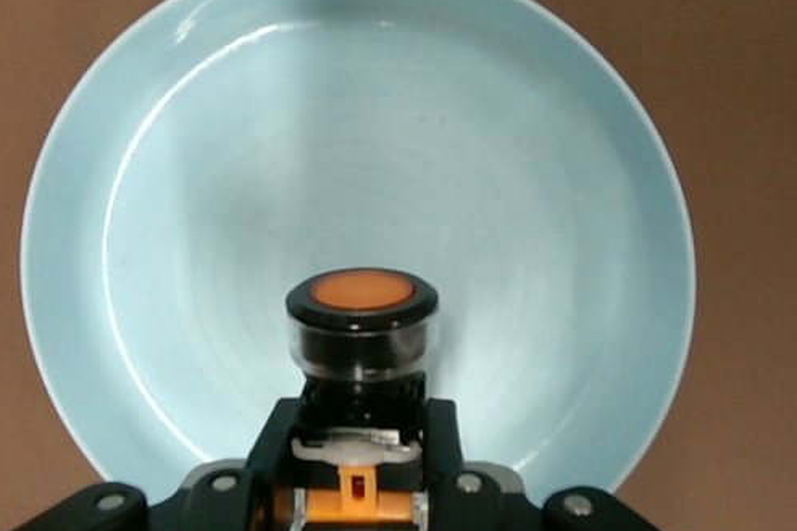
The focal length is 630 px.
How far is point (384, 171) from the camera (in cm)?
17.5
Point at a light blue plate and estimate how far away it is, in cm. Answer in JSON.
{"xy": [326, 108], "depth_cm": 17.2}
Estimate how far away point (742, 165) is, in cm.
17.7
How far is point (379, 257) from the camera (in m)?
0.18
